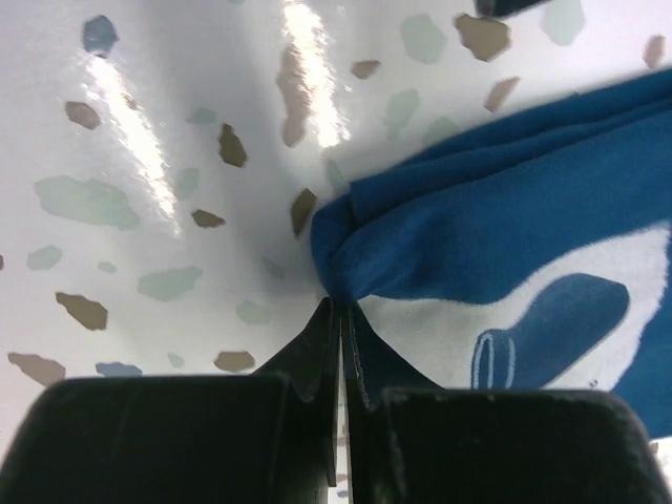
What's nearer the camera in this picture, the spot at (124, 347) or the spot at (56, 208)? Use a full sentence.

Of the spot at (124, 347) and the spot at (56, 208), the camera is closer to the spot at (56, 208).

What's the as-the-crow-flies distance from the spot at (318, 159) to the spot at (479, 149)? Reply in plain English.

Straight-line distance, the spot at (318, 159) to the spot at (479, 149): 0.054 meters.

Let me know whether the spot at (479, 149) is farther from the camera than 0.057 meters.

yep

does the spot at (638, 281) sit closer to the lens than the spot at (318, 159) does

nope

